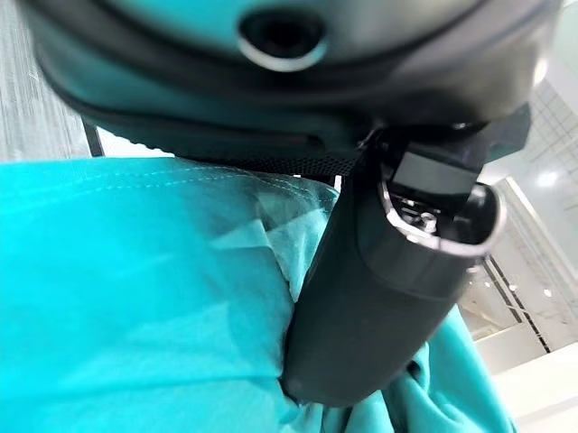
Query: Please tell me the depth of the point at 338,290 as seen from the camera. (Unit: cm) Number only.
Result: 6.3
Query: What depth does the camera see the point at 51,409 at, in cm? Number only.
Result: 6.1
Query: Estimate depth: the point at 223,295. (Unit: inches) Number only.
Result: 3.1
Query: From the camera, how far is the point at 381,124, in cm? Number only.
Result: 5.6
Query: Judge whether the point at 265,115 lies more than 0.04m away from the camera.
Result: yes
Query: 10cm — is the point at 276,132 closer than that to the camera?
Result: yes
